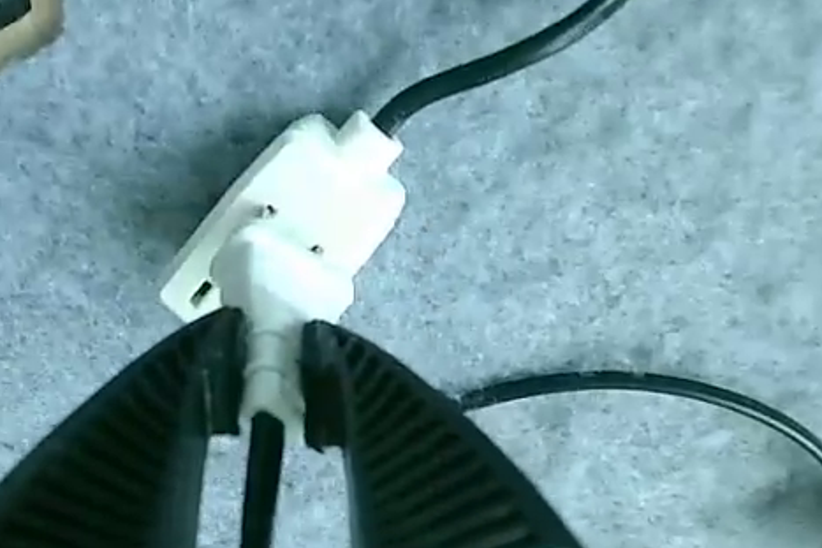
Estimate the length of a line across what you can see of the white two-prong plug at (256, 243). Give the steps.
True span ≈ 3.1 cm
Edge pixels: (204, 219), (351, 288)
Apparent span = √((351 − 204)² + (288 − 219)²) = 162 px
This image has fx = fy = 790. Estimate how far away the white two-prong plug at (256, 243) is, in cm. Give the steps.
Distance from the camera = focal length × true span / apparent span = 790 × 3.1 / 162 = 15.1 cm
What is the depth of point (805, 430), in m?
0.193
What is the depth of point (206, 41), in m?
0.153
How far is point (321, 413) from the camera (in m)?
0.116
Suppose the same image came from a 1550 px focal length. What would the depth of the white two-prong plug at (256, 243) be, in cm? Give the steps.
Distance from the camera = focal length × true span / apparent span = 1550 × 3.1 / 162 = 29.7 cm
